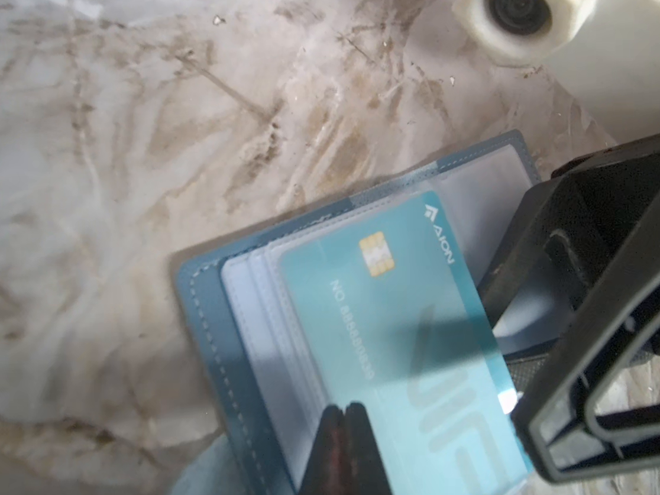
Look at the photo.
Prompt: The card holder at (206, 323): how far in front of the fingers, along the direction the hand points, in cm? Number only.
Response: 1.5

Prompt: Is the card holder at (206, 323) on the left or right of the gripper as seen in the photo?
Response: left

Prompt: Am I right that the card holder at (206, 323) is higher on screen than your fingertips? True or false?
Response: True.

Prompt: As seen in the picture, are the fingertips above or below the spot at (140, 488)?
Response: Above.

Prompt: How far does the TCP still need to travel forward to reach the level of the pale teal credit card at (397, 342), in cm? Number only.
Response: 2.0

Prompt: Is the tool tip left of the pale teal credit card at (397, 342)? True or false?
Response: True.

